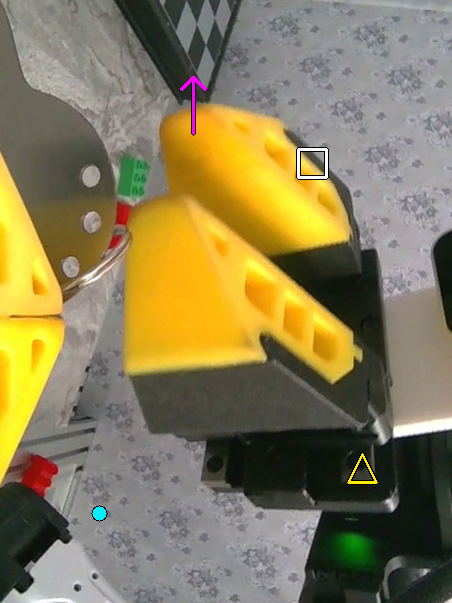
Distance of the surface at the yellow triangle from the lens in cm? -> about 13.9 centimetres
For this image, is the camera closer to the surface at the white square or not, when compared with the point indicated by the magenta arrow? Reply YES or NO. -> YES
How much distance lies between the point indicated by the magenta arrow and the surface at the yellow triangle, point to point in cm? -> about 60.4 centimetres
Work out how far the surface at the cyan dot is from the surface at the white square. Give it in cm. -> about 69.6 centimetres
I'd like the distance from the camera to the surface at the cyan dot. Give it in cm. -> about 70.6 centimetres
